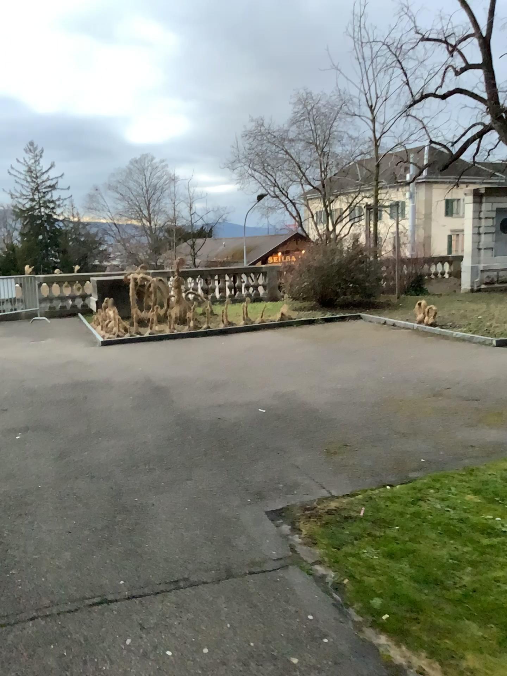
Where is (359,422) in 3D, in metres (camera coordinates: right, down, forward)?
(0.88, 0.76, 4.64)

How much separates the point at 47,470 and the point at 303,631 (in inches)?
89.1

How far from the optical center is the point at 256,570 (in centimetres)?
261

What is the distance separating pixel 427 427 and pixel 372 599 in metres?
2.28

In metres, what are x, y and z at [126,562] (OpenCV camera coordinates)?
(-0.60, 1.11, 2.69)

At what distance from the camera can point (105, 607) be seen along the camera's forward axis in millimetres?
2359

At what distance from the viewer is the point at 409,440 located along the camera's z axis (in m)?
4.18

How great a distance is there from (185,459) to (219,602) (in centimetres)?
161

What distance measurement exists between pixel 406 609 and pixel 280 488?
1.29 m

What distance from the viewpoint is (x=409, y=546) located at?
2.73 meters

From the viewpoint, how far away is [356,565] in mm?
2613

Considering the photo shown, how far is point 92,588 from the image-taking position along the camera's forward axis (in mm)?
2486

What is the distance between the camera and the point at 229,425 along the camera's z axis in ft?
15.3

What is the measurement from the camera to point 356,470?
12.2 feet

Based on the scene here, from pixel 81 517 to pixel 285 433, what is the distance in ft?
5.93

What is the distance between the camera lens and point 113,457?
4008mm

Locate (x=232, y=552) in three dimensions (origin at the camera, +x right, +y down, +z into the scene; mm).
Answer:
(-99, 1091, 2771)
